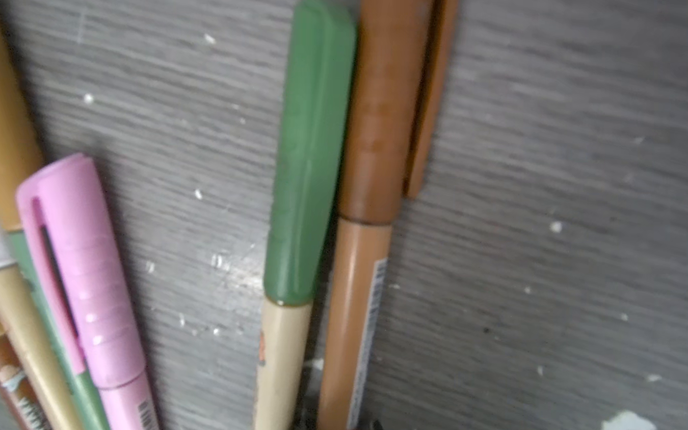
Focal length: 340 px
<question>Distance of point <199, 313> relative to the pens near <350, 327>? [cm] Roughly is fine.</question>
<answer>~5 centimeters</answer>
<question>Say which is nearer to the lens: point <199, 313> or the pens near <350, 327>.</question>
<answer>The pens near <350, 327></answer>
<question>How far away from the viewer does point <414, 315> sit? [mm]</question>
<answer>~82 millimeters</answer>
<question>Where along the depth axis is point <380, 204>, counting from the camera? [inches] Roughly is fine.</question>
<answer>~3 inches</answer>
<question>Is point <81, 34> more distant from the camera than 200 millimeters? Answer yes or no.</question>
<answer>No</answer>
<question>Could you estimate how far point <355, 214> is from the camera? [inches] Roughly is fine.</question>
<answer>~3 inches</answer>
